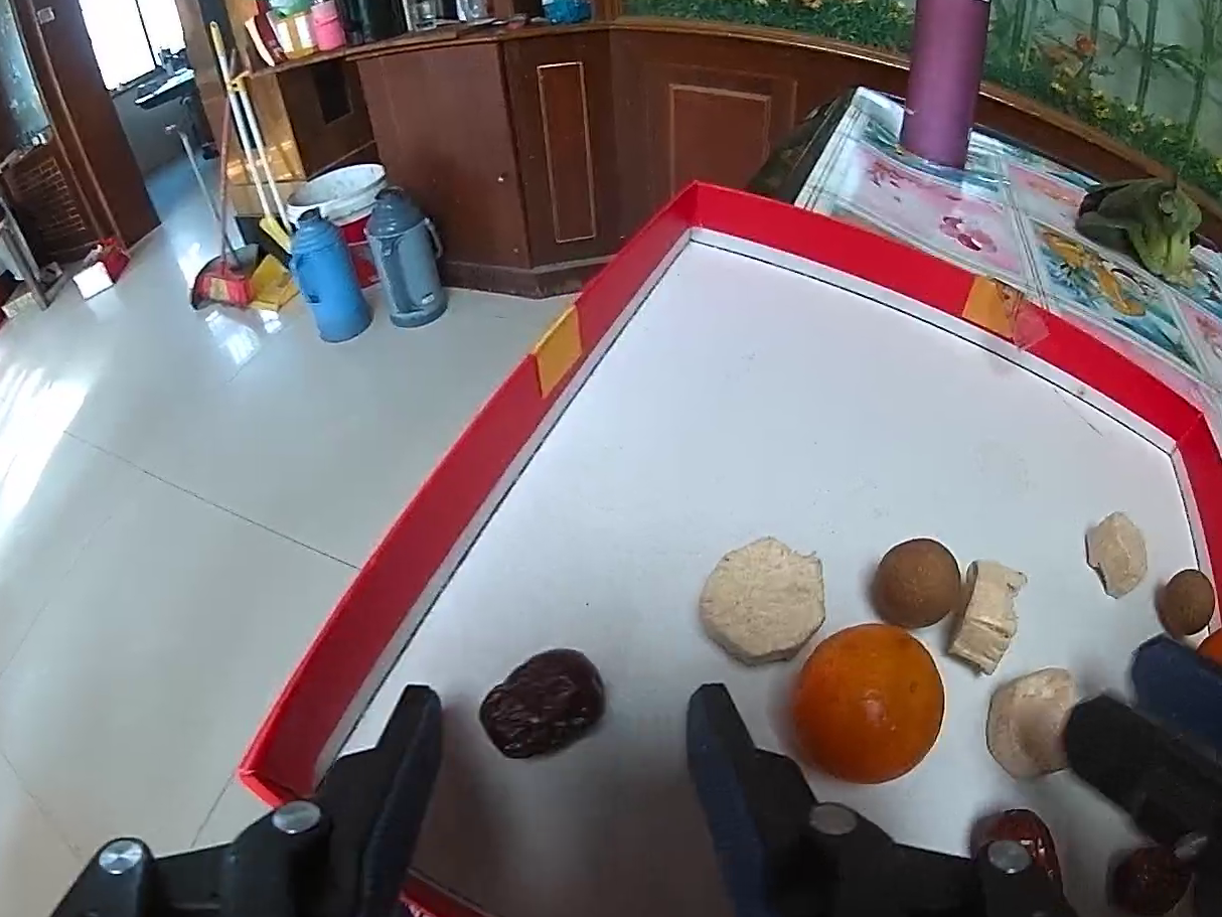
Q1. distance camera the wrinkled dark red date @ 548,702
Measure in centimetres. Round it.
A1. 12 centimetres

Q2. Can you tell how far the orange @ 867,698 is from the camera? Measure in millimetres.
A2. 101 millimetres

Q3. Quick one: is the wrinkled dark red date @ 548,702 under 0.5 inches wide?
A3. No

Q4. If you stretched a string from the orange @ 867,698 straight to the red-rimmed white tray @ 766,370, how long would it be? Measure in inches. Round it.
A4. 5 inches

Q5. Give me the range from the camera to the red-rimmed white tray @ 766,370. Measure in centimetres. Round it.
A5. 19 centimetres

